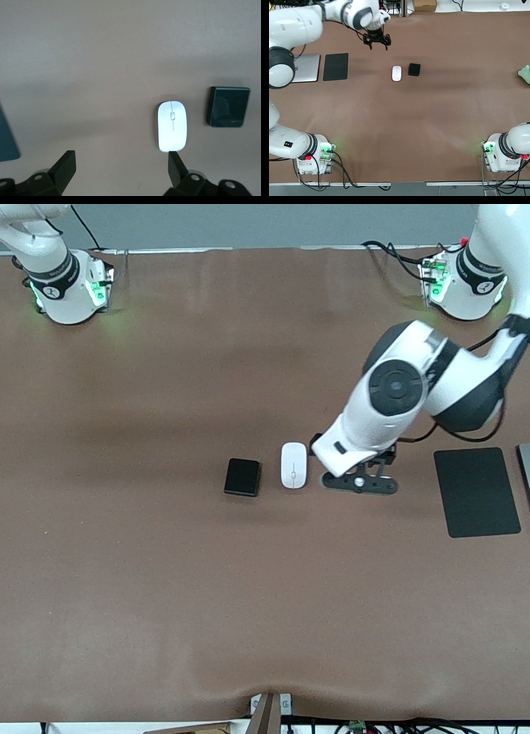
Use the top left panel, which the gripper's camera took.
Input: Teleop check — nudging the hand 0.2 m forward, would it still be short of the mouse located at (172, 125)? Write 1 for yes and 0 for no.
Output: 0
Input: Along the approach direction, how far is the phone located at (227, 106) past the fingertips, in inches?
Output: about 6.2 in
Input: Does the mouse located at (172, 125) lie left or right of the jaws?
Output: right
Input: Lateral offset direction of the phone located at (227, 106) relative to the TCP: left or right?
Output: right
